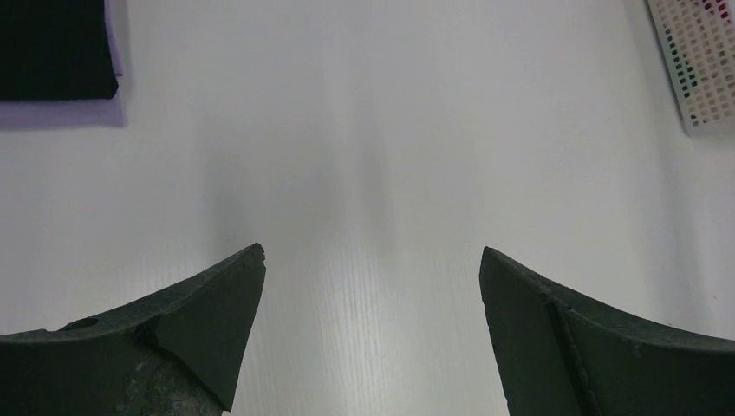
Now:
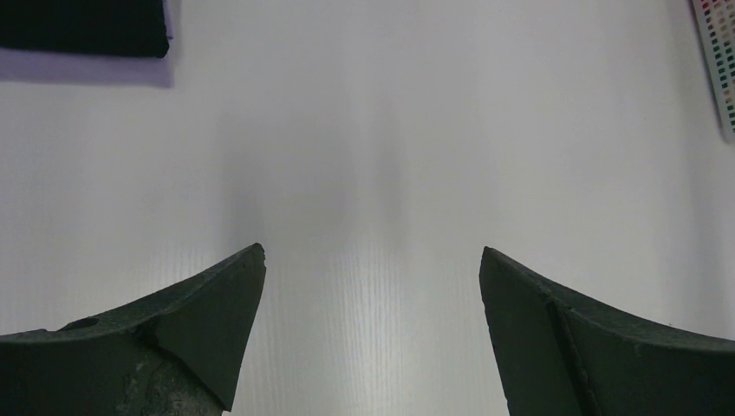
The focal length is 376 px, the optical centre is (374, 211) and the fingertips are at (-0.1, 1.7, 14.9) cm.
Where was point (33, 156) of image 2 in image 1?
out of view
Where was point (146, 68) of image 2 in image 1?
[96, 108]
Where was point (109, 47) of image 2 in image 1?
[52, 91]
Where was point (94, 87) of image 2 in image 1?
[41, 133]
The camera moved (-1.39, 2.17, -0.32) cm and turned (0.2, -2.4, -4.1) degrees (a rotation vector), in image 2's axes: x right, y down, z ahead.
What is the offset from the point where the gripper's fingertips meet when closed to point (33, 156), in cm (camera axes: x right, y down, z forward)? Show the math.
Match in image 1: out of view, so can't triangulate
Depth ≈ 26.1 cm
Right of the camera ≈ -24.1 cm
Down from the camera ≈ -3.9 cm
From the fingertips = (right, down, depth) − fingertips = (-24.1, -3.9, 26.1) − (-0.1, 1.7, 14.9) = (-24.0, -5.6, 11.2) cm
Between the fingers? no
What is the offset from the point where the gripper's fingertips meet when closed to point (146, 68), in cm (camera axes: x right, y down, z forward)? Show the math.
Match in image 1: (96, 108)
Lens distortion: small
With the camera's turn undone = (96, 108) rotated by (-0.2, 2.4, 4.1) degrees = (128, 94)
Disparity in y = 94 − 68 = 26 px
Pixels from centre = 94 − 211 = -117 px
Depth = (focal length × move down − pixels from centre × move ahead) / disparity = (376 × 2.17 − (-117) × (-0.32)) / 26 = (815.92 − 37.44) / 26 = 778.48 / 26 = 29.9 cm
Right of the camera ≈ -18.3 cm
Down from the camera ≈ -11.6 cm
From the fingertips = (right, down, depth) − fingertips = (-18.3, -11.6, 29.9) − (-0.1, 1.7, 14.9) = (-18.2, -13.3, 15.0) cm
Between the fingers? no
